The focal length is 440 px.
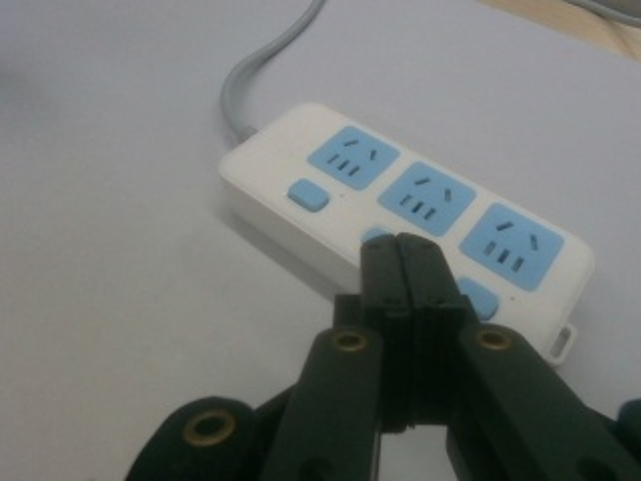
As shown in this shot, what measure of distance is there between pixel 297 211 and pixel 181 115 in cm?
13.5

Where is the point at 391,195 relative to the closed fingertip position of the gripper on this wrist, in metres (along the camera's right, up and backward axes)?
(0.014, 0.027, -0.083)

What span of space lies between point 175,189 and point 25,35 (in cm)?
21.7

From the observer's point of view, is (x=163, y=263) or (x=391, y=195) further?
(x=163, y=263)

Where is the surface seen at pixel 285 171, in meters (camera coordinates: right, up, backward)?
(-0.016, 0.033, -0.207)

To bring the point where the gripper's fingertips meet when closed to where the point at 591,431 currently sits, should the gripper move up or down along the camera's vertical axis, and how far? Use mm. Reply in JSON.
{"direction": "down", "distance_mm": 17}

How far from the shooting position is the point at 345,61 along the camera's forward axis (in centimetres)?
30.9

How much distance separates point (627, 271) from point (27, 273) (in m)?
0.288

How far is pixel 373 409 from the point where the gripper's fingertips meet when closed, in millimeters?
58

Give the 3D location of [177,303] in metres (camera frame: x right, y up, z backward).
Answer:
(-0.064, -0.029, -0.203)

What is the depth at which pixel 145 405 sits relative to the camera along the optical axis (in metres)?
0.177

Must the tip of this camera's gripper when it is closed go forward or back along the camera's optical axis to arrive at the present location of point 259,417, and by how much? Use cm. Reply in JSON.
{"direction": "back", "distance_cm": 4.7}

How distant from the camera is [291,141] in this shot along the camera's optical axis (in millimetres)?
219

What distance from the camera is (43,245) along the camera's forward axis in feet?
0.745

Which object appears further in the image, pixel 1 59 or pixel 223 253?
pixel 1 59

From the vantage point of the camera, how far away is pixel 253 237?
0.222 metres

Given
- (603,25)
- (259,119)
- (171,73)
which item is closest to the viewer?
(259,119)

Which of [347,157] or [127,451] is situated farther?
[347,157]

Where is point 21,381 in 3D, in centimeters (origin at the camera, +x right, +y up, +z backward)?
(-12.1, -5.7, -18.7)

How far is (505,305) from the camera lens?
0.160 meters

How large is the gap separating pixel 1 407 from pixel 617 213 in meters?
0.296

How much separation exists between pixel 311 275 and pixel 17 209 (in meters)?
0.163

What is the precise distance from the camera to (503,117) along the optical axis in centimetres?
26.7

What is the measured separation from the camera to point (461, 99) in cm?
27.9

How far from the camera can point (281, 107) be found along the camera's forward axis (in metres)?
0.282

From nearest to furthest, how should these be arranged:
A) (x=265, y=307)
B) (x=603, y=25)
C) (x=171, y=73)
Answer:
(x=265, y=307) → (x=171, y=73) → (x=603, y=25)

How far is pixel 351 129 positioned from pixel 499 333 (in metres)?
0.167
